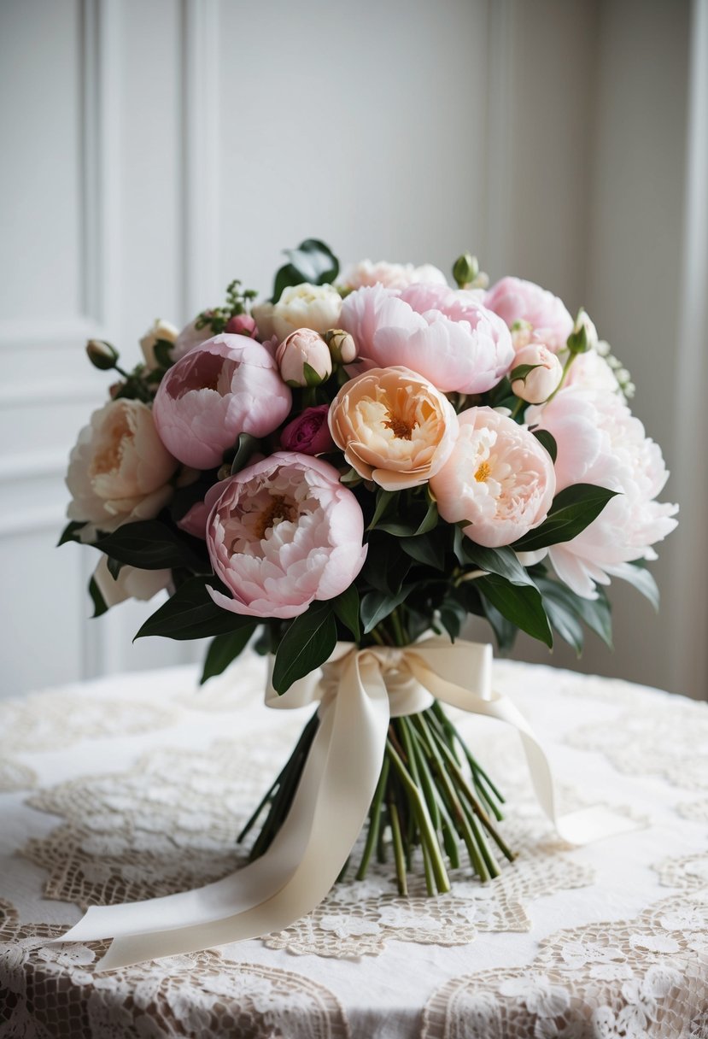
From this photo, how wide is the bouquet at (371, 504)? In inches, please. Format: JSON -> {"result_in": 15.0}
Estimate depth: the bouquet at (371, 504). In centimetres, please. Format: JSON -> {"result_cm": 94.7}
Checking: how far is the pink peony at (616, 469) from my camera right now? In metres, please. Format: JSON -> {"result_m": 0.974}
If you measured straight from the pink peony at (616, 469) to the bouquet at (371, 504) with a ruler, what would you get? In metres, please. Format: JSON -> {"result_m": 0.155}
